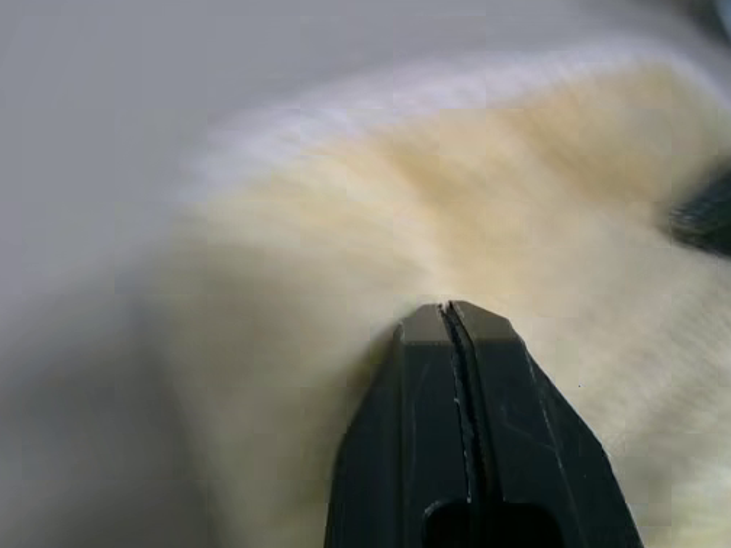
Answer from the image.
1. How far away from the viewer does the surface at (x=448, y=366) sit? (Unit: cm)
about 7.3 cm
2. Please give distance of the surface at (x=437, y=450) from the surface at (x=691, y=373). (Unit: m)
about 0.064 m
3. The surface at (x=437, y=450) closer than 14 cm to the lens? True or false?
true
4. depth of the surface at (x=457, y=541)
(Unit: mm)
about 58 mm
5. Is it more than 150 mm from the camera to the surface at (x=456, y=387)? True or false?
false
